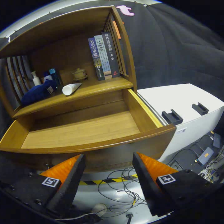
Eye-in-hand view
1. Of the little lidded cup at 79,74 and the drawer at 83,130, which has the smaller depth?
The nearer one is the drawer.
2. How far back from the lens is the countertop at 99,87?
That's 33.7 cm.
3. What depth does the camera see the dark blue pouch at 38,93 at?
35.4 cm.
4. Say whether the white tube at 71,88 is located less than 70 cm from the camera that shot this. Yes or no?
Yes.
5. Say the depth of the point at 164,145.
That's 16.7 cm.
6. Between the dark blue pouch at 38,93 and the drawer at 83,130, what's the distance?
I get 28.0 cm.
